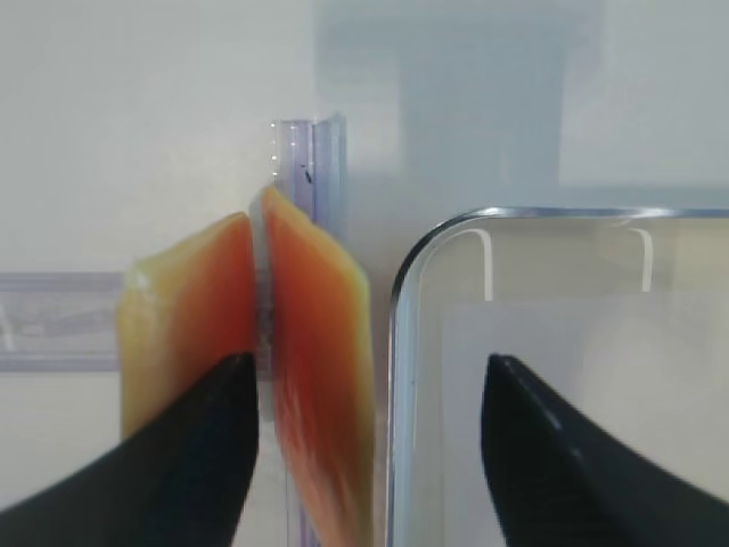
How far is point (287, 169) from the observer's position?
0.178 meters

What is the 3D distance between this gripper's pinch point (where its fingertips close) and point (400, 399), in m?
0.083

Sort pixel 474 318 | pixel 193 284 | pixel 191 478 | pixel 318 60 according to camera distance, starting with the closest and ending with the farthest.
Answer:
pixel 191 478 → pixel 193 284 → pixel 318 60 → pixel 474 318

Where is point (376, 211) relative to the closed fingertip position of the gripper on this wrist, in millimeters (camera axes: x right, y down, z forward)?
(2, -40, 62)

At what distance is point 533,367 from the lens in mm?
198

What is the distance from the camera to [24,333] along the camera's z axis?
7.51 inches

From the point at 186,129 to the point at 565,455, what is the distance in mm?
144

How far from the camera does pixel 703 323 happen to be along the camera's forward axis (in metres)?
0.194

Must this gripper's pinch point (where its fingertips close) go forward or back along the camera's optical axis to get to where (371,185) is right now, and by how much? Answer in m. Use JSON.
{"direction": "forward", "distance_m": 0.060}

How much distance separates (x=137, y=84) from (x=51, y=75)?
0.084 feet

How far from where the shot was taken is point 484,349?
0.196m

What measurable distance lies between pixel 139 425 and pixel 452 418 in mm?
134

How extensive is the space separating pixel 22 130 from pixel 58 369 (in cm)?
8.1

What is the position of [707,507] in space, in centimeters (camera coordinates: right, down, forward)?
(4.0, 3.0, 6.5)

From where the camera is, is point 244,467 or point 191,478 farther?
point 244,467

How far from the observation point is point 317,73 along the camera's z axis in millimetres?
172

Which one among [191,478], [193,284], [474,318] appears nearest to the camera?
[191,478]

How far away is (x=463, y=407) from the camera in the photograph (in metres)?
0.201

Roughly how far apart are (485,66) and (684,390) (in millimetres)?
134

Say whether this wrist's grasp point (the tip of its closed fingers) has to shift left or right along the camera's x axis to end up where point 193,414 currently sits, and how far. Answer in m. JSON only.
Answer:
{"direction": "left", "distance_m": 0.029}

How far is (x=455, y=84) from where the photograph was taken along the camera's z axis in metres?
0.174

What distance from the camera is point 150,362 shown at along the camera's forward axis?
91 millimetres

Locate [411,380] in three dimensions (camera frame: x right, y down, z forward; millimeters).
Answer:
(16, 46, 198)

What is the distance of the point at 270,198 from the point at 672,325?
0.471 ft

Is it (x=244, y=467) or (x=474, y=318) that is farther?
(x=474, y=318)

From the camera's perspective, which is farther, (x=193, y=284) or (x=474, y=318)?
(x=474, y=318)

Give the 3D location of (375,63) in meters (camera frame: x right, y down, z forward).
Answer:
(0.003, -0.057, 0.172)
